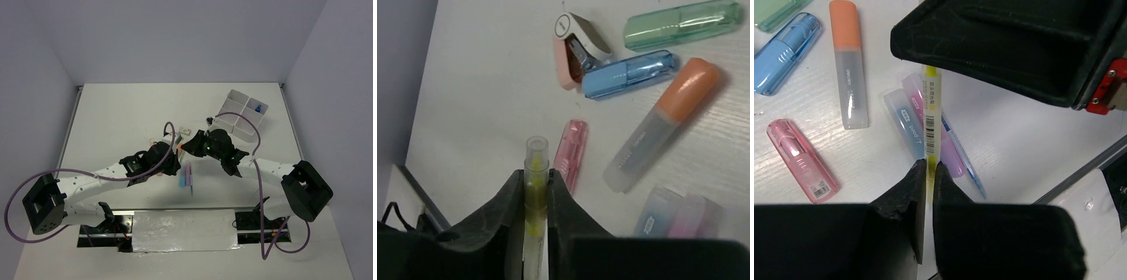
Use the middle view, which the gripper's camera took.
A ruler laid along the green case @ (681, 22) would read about 3.3 inches.
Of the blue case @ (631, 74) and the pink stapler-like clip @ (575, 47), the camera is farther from the pink stapler-like clip.
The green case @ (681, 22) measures 1.0 inches across.
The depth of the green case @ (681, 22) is 8.9 inches.
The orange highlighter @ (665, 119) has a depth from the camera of 8.9 inches.
